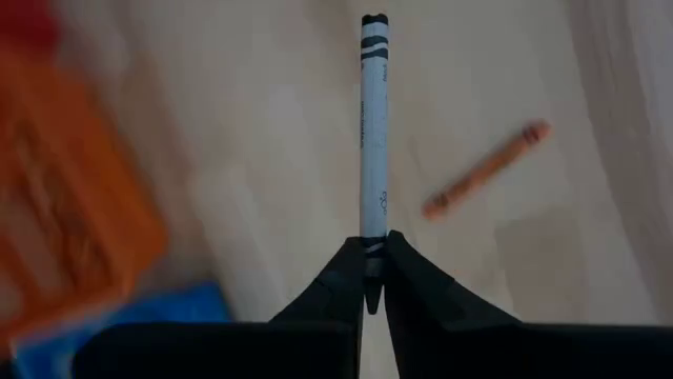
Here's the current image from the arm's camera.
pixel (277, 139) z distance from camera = 21.4 cm
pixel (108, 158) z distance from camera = 21.1 cm
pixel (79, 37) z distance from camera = 21.9 cm
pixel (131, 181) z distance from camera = 22.5 cm
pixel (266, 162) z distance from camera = 21.8 cm
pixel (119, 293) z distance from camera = 18.0 cm
